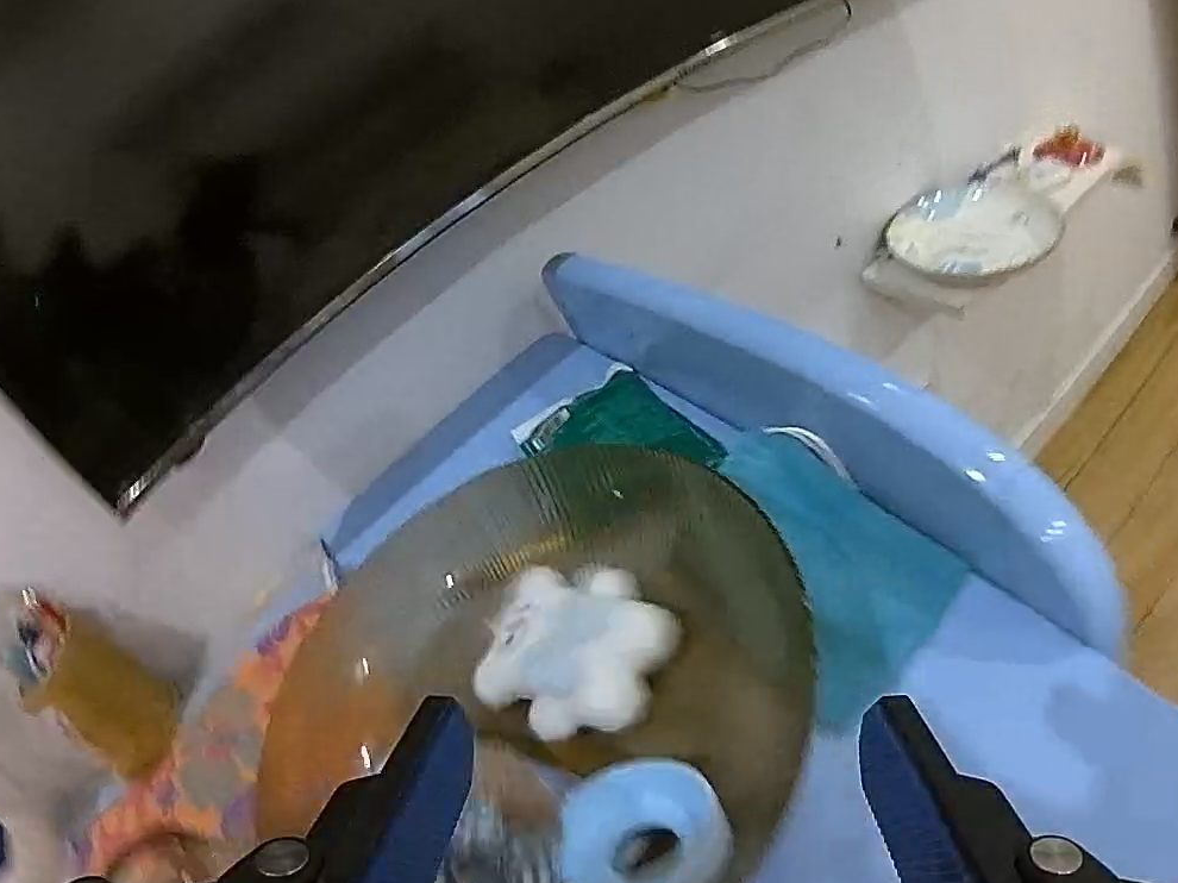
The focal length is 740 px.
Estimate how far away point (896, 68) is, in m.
0.667
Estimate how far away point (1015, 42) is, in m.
0.748
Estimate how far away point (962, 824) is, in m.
0.079
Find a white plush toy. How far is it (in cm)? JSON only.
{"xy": [583, 645], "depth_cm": 34.5}
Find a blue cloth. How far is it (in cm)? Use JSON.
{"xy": [881, 587], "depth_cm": 31.3}
